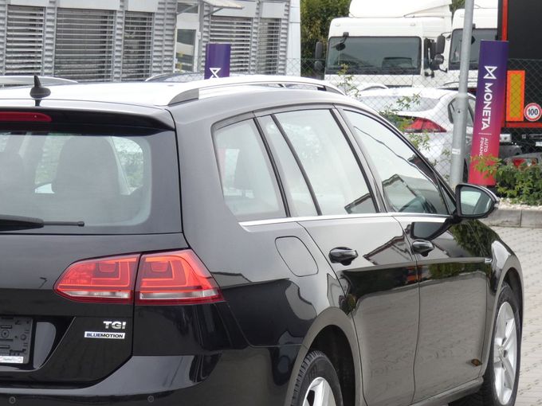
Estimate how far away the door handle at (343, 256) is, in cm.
723.5
